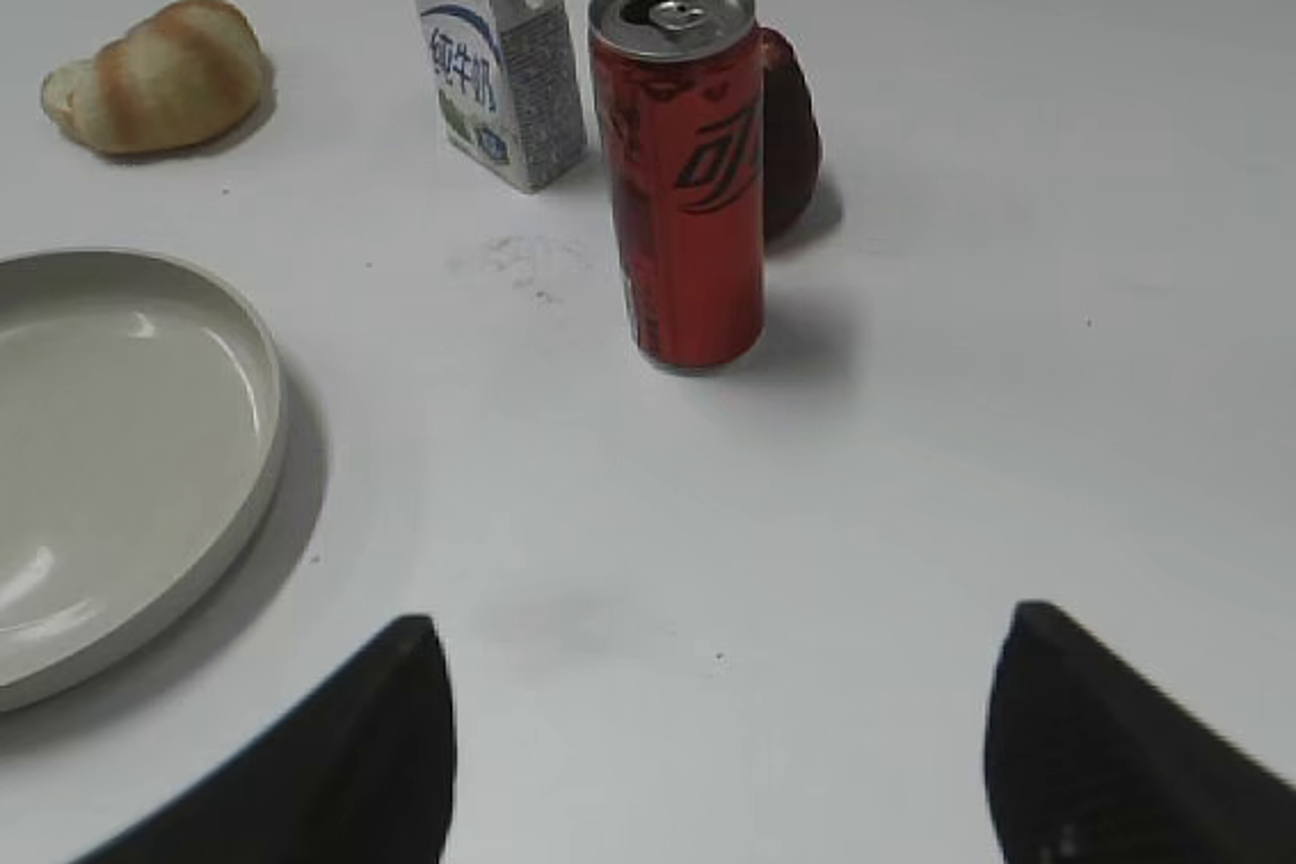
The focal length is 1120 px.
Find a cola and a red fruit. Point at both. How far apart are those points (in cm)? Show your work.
Cola: at (680, 168), depth ≈ 36.4 cm
Red fruit: at (782, 133), depth ≈ 45.0 cm
Offset in the image plane ≈ 5.2 cm
Depth offset = 45.0 - 36.4 = 8.6 cm
Total distance = √(offset in the image plane² + depth offset²) = √(5.2² + 8.6²) = 10.0 cm
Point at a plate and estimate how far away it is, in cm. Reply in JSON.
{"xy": [138, 451], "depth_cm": 42.0}
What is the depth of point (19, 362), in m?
0.448
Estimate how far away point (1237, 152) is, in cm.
51.4
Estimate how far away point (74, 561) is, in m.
0.391
